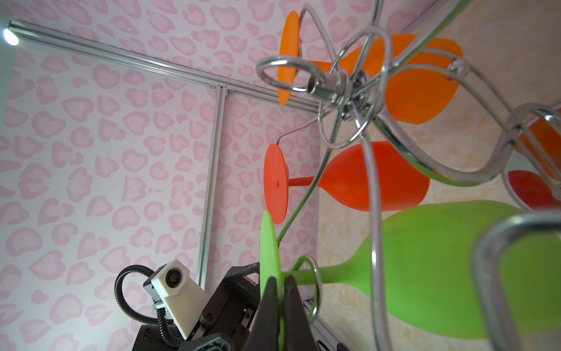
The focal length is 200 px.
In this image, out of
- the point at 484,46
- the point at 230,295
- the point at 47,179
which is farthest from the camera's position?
the point at 47,179

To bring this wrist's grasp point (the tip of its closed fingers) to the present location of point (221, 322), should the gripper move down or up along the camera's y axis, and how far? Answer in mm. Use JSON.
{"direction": "down", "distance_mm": 124}

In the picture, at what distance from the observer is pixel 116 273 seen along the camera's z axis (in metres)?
0.58

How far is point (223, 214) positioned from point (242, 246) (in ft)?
0.42

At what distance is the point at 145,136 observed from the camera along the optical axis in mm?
639

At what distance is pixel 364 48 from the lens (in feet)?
0.35

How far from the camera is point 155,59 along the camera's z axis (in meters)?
0.64

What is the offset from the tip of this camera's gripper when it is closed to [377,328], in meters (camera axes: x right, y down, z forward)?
(0.058, 0.032, 0.019)

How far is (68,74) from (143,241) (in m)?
0.52

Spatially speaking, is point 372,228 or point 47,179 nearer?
point 372,228

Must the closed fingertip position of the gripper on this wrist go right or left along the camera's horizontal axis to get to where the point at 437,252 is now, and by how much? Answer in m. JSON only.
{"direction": "right", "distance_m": 0.090}

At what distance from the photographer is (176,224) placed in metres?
0.65

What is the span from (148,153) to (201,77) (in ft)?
0.98

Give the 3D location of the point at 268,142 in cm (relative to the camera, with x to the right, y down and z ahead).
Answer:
(-3.9, -12.6, 77.9)

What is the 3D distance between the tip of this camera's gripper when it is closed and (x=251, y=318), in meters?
0.23

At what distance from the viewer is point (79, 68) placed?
0.59 metres

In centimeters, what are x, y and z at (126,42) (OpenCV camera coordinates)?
(-45.7, -37.5, 58.6)

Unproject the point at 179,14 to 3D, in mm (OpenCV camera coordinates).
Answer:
(-248, -380, 490)

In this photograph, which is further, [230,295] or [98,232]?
[98,232]

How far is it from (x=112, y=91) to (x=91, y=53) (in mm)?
109

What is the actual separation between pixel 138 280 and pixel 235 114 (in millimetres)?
596

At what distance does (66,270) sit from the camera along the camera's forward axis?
546 millimetres

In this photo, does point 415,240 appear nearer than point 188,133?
Yes

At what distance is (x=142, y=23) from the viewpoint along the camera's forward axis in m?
0.52

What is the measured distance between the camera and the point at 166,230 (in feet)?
2.08

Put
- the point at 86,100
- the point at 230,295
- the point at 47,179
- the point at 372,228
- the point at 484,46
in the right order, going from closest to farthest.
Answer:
the point at 372,228
the point at 230,295
the point at 484,46
the point at 47,179
the point at 86,100

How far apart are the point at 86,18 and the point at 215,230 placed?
66.0cm
